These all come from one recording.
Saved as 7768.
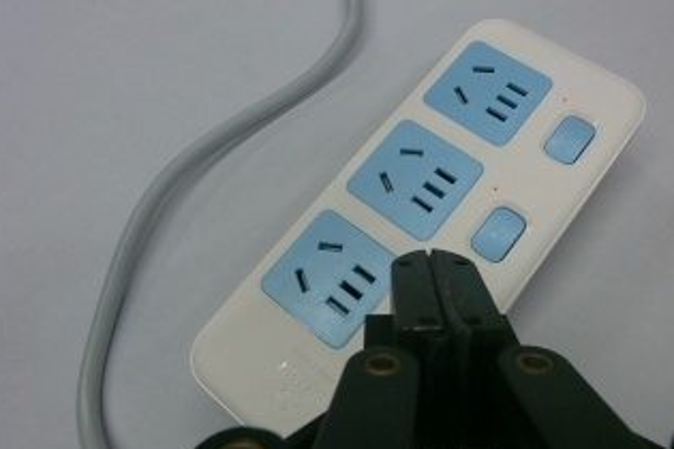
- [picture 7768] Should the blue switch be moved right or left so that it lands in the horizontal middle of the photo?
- left
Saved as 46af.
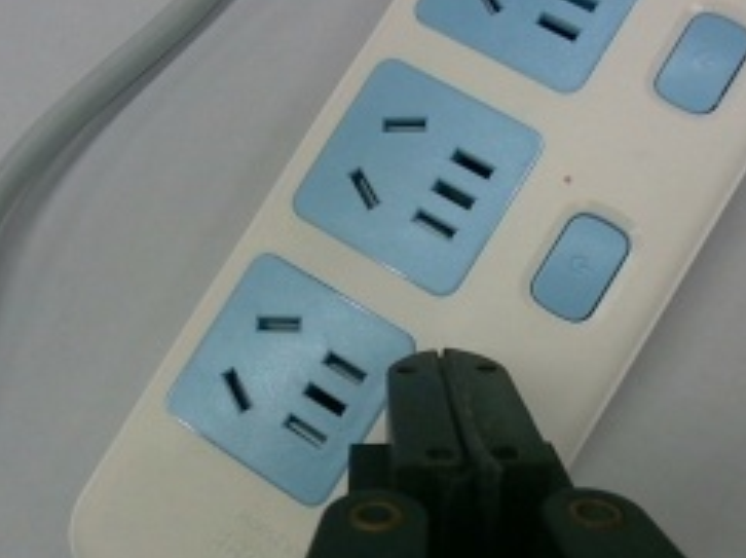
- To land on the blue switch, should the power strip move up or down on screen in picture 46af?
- down
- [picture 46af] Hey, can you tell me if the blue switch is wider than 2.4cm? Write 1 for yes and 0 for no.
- 0
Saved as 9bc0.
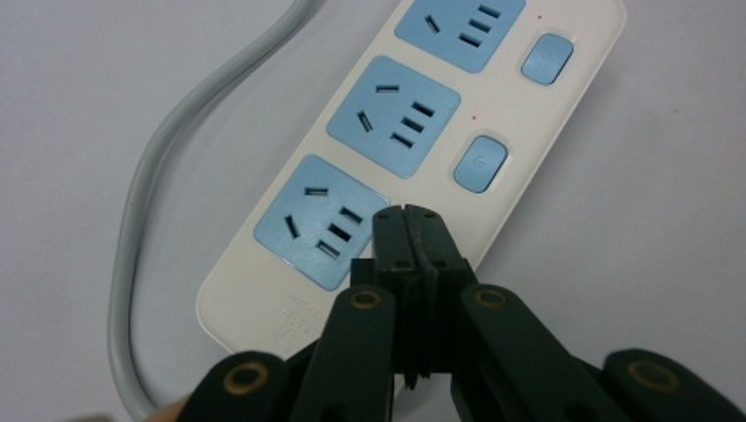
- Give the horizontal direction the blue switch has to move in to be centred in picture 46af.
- left
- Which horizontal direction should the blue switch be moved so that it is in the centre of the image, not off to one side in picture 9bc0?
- left
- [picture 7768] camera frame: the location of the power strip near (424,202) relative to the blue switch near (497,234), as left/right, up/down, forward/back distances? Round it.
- 2cm left, 1cm up, 1cm forward
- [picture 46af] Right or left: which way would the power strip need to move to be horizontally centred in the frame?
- left
